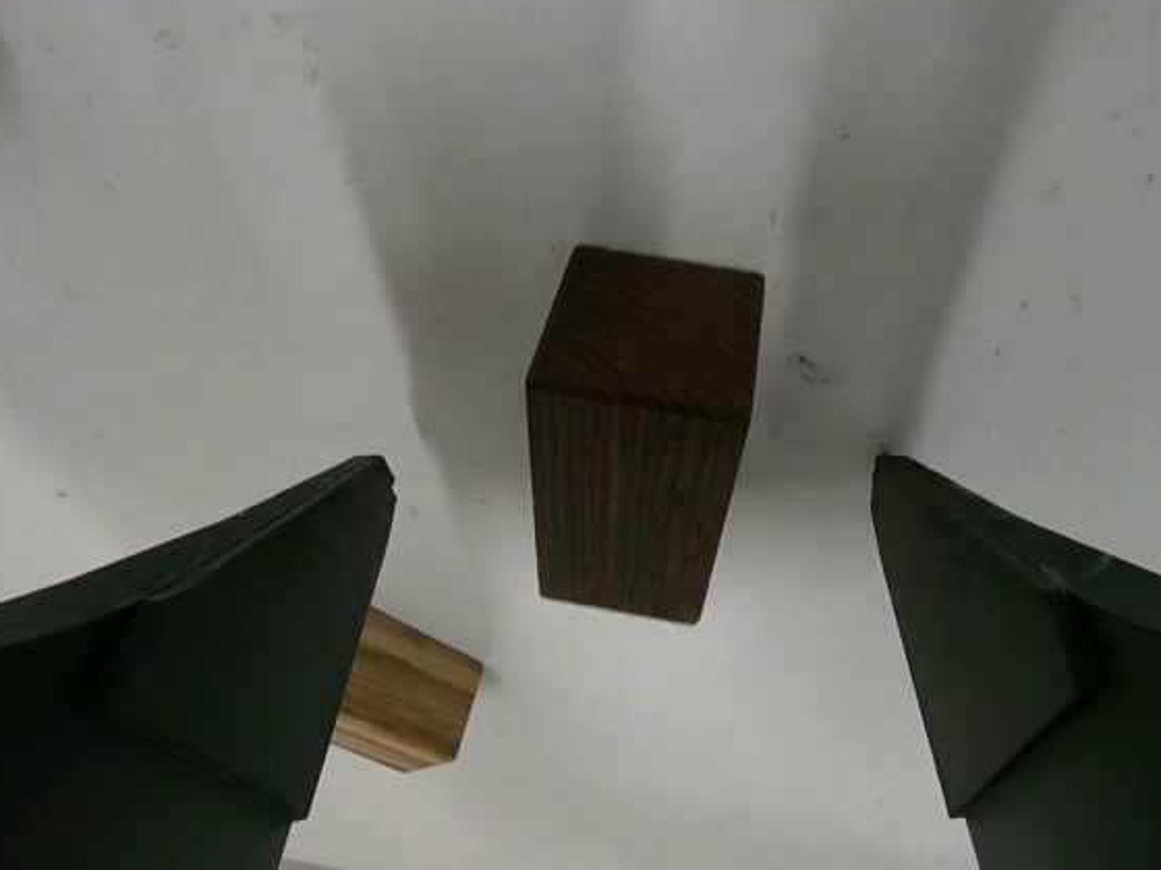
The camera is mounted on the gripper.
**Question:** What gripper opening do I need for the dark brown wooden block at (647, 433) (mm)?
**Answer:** 29 mm

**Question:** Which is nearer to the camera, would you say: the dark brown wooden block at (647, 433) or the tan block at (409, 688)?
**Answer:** The dark brown wooden block

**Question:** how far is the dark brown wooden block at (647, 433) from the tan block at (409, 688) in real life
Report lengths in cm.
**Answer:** 16.2 cm

